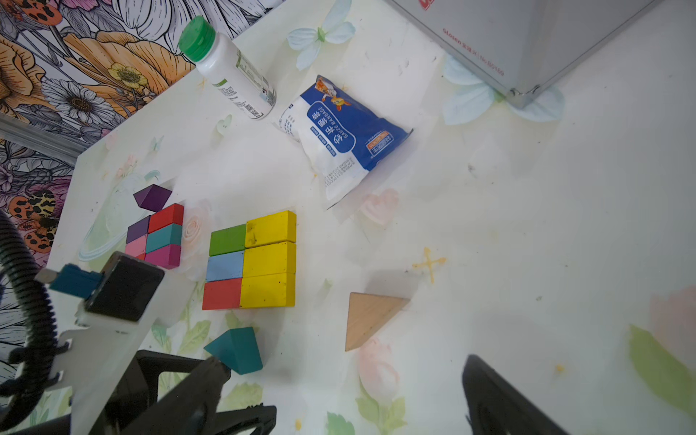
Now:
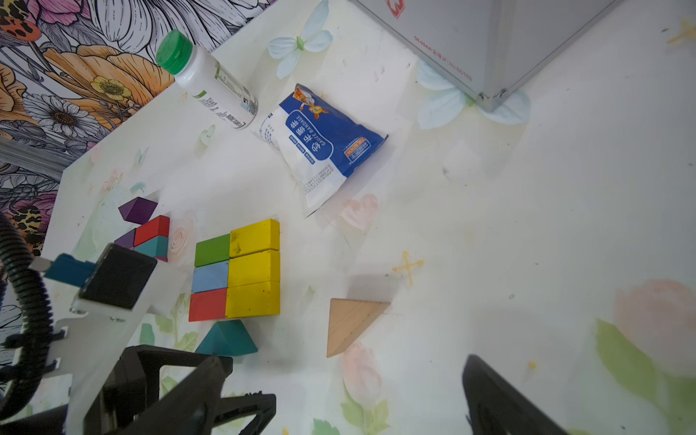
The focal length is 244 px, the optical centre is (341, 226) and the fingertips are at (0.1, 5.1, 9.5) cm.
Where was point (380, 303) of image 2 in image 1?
[400, 299]
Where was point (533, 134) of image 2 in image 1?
[565, 132]
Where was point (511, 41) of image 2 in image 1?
[551, 35]
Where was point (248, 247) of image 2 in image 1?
[264, 238]
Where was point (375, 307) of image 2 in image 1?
[395, 303]
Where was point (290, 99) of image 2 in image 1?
[312, 90]
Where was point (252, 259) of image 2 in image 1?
[268, 250]
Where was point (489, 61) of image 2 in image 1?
[526, 55]
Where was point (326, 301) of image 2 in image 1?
[344, 294]
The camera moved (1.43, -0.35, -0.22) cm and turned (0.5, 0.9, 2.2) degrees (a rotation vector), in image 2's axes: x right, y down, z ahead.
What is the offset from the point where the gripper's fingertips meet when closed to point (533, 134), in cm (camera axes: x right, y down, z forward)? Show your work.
Same point in image 1: (565, 132)
Lens distortion: small
With the camera's turn undone = (565, 132) rotated by (-0.5, -0.9, -2.2) degrees = (554, 127)
Disparity in x = 554 - 533 = 21 px
Pixels from centre = 554 - 341 = 213 px
Depth = (focal length · move right - pixels from centre · move ahead) / disparity = (244 · 1.43 - 213 · (-0.22)) / 21 = (348.92 - (-46.86)) / 21 = 395.78 / 21 = 18.8 cm
Right of the camera ≈ 14.8 cm
Down from the camera ≈ -6.7 cm
Offset = (right, down, depth) - fingertips = (14.8, -6.7, 18.8) - (0.1, 5.1, 9.5) = (14.7, -11.8, 9.3) cm
Would the fingertips close on that exact spot? no
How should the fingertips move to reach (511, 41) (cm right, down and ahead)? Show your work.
Same point in image 1: (551, 35)
Lens distortion: small
With the camera's turn undone = (551, 35) rotated by (-0.5, -0.9, -2.2) degrees = (536, 33)
Disparity in x = 536 - 511 = 25 px
Pixels from centre = 536 - 341 = 195 px
Depth = (focal length · move right - pixels from centre · move ahead) / disparity = (244 · 1.43 - 195 · (-0.22)) / 25 = (348.92 - (-42.9)) / 25 = 391.82 / 25 = 15.7 cm
Right of the camera ≈ 11.0 cm
Down from the camera ≈ -11.2 cm
Offset = (right, down, depth) - fingertips = (11.0, -11.2, 15.7) - (0.1, 5.1, 9.5) = (10.9, -16.3, 6.2) cm
Would the fingertips close on that exact spot? no
